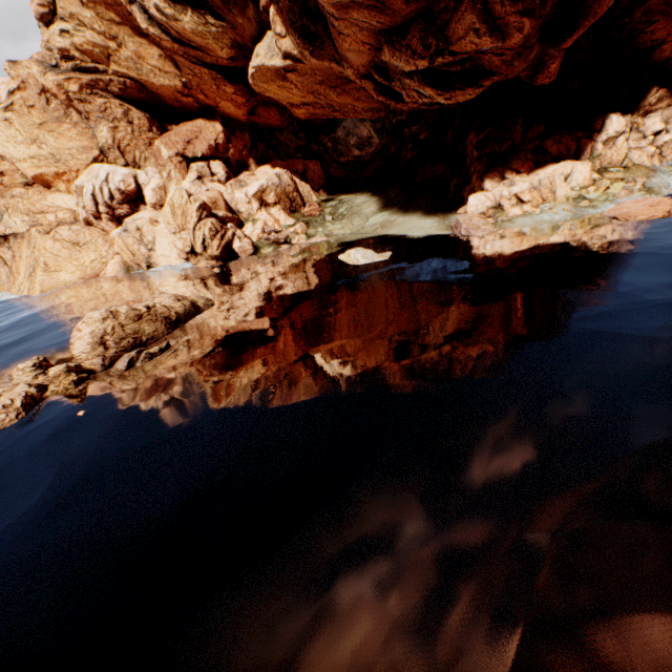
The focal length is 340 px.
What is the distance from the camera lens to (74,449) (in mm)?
12023

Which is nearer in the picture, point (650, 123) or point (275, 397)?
point (275, 397)

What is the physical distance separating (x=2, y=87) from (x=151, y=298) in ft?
283

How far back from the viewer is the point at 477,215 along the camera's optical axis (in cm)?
2980

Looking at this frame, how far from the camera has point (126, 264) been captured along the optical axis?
147 feet

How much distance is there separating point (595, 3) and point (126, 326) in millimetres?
36191

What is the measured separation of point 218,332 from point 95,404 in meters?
6.89

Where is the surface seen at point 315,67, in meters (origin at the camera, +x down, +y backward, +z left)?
(-25.46, -31.89, 1.94)

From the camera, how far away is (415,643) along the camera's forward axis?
5.49 m

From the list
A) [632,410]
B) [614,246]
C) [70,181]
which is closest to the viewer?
[632,410]

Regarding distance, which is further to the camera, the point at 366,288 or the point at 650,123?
the point at 650,123

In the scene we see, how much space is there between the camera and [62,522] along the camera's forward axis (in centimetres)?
915

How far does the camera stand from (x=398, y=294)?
19328 millimetres

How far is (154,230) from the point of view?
42.8m

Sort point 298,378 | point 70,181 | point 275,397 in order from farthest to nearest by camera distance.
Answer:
1. point 70,181
2. point 298,378
3. point 275,397

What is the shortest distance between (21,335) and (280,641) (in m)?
32.9

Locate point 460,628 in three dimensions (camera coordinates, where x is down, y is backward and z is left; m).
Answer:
(4.83, -5.55, -2.06)

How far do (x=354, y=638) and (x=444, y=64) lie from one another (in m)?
33.0

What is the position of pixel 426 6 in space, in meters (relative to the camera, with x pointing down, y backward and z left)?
(-21.71, -22.16, -5.99)

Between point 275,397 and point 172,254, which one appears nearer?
point 275,397

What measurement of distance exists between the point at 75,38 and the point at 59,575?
188ft

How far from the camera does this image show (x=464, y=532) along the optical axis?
689cm

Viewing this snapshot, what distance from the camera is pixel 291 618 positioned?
6.12m
